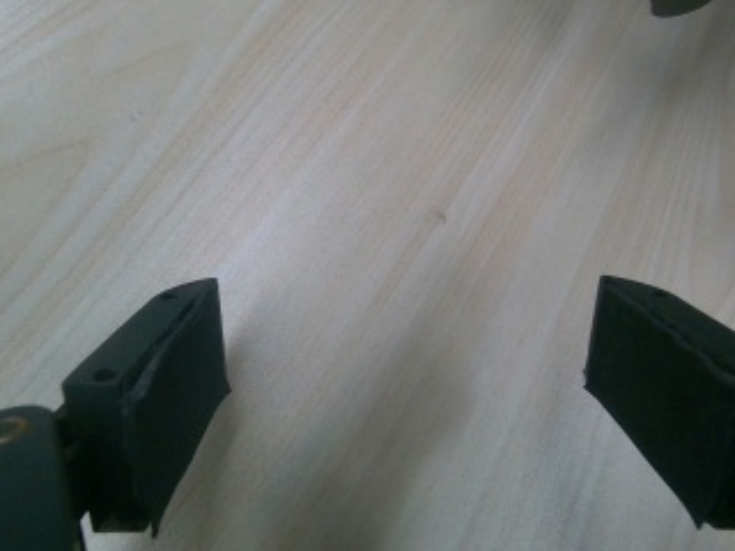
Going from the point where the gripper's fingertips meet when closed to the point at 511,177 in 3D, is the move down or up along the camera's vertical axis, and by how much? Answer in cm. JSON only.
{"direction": "up", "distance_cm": 3.7}

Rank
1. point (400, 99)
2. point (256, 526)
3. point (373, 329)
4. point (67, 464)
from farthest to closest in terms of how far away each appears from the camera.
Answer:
point (400, 99), point (373, 329), point (256, 526), point (67, 464)

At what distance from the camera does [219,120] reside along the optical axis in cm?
13.9

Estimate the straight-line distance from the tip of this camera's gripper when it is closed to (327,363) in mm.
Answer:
24

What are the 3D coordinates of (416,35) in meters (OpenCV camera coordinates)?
(0.016, -0.079, 0.165)

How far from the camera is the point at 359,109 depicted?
5.89 inches

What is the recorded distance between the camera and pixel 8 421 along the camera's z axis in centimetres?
6.1

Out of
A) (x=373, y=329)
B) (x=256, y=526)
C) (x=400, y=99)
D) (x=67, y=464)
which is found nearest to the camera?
(x=67, y=464)

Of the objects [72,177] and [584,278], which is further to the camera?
[584,278]

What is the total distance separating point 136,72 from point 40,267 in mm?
61

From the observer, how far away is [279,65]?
14.9cm

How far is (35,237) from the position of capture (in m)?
0.118

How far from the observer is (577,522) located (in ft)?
0.396

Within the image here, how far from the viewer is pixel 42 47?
13.6 centimetres

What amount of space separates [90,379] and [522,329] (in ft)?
0.348

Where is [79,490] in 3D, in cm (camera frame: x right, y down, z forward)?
(-3.7, 2.7, 6.3)

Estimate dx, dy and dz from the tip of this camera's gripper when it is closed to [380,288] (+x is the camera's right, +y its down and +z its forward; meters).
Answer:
(-0.004, -0.004, 0.018)

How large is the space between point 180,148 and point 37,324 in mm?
56

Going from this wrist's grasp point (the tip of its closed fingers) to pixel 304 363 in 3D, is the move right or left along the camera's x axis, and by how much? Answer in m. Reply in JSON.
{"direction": "left", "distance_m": 0.023}

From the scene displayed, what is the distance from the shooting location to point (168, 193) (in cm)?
12.9

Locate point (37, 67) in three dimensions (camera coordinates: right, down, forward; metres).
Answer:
(-0.090, -0.057, 0.133)

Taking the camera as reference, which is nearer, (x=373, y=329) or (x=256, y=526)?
(x=256, y=526)

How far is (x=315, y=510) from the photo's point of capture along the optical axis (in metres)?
0.110

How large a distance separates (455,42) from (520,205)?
62mm

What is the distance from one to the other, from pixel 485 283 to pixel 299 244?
52 millimetres

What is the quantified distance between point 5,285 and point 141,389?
73mm

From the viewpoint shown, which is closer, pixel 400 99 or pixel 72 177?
pixel 72 177
